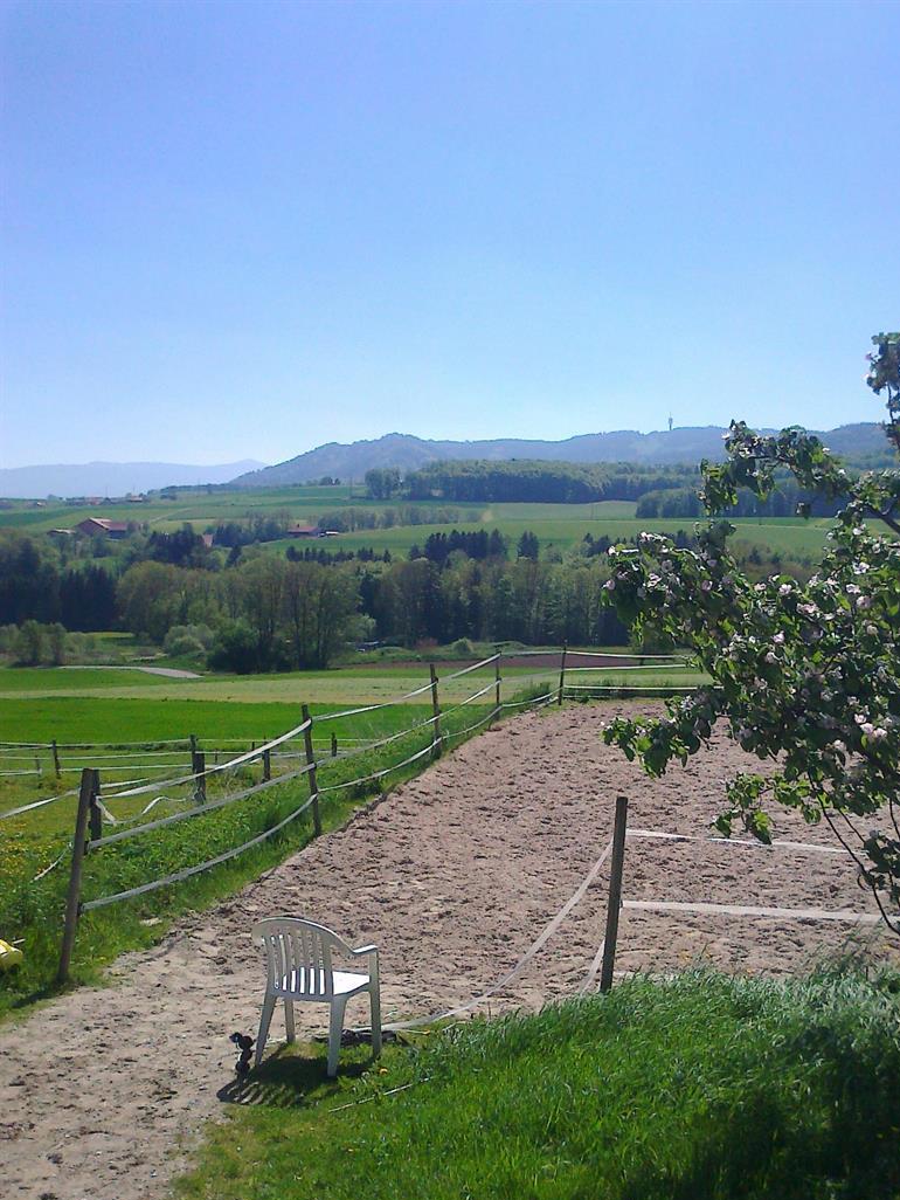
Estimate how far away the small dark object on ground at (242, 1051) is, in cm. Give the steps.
Endpoints: (236, 1031), (244, 1077)
Real size ≈ 25.2 cm
Apparent size = √((244 - 236)² + (1077 - 1031)²) = 47 px
Focal length ≈ 1110 px
Depth = focal length × real size / apparent size = 1110 × 25.2 / 47 = 595.1 cm
